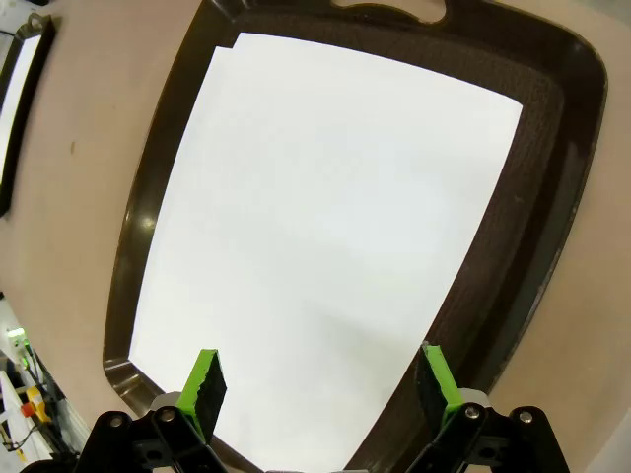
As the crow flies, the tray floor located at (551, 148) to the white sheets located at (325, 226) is 0.141 m.
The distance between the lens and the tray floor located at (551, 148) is 0.158 m.
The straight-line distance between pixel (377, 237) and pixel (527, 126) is 0.109 m.
